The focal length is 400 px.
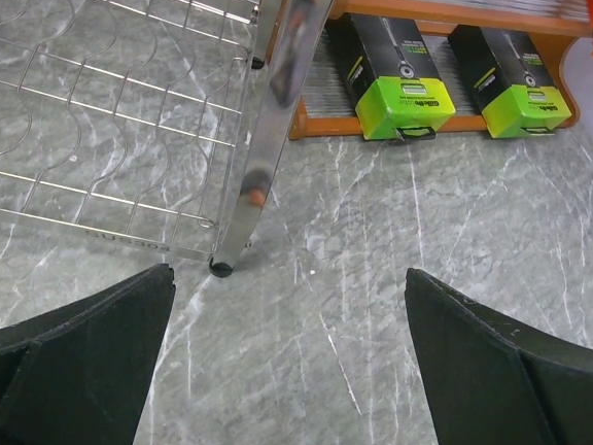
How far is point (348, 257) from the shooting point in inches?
17.32

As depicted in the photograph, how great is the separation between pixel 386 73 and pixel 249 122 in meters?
0.164

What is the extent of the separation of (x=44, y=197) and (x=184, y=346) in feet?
0.603

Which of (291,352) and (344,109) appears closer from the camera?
(291,352)

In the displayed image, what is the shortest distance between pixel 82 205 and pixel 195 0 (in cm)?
24.8

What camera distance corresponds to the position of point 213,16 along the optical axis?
19.76 inches

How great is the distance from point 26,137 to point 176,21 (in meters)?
0.221

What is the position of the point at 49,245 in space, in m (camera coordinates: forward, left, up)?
(0.350, 0.214, -0.020)

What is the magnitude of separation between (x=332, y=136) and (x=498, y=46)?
0.922 feet

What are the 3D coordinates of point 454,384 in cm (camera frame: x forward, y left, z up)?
(9.8, -3.9, -4.0)

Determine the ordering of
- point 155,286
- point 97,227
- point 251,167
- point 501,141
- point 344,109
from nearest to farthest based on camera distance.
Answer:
1. point 155,286
2. point 251,167
3. point 97,227
4. point 344,109
5. point 501,141

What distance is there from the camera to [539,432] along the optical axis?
0.062m

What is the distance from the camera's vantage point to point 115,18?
458 millimetres

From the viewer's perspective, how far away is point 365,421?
0.380 meters

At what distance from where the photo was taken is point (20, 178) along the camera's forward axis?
14.27 inches

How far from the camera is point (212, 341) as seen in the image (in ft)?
1.193

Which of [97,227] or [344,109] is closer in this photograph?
[97,227]

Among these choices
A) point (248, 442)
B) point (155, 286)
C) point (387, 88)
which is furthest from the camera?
point (387, 88)

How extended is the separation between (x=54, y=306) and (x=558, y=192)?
664mm

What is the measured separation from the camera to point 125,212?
38.2cm

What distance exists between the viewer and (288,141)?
0.471m

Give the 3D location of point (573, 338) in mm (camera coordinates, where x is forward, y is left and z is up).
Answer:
(502, -356, -149)

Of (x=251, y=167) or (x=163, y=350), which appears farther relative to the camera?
(x=163, y=350)
